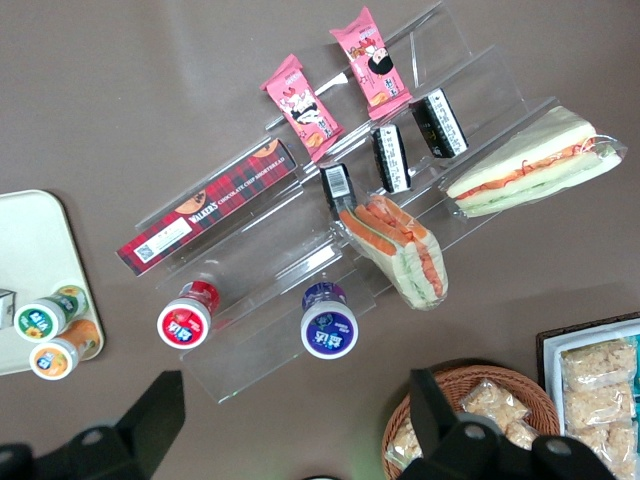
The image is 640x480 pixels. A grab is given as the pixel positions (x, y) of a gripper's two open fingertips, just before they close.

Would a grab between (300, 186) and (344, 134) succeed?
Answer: No

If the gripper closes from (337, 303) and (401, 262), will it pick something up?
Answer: No

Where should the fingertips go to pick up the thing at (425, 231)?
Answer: [[376, 275], [433, 221]]

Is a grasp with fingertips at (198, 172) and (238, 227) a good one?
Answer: Yes

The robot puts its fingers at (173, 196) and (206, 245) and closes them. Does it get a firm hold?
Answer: Yes

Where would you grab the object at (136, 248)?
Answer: [[195, 184], [226, 226]]

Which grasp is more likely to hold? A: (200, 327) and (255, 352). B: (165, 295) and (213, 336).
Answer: B

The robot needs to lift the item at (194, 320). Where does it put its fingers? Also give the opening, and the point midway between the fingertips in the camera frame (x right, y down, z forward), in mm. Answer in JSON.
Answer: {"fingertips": [[160, 298], [217, 333]], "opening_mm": 77, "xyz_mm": [-158, 89, 450]}

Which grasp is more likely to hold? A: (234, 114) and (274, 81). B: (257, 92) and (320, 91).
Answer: B

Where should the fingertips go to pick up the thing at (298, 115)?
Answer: [[275, 117], [316, 86]]

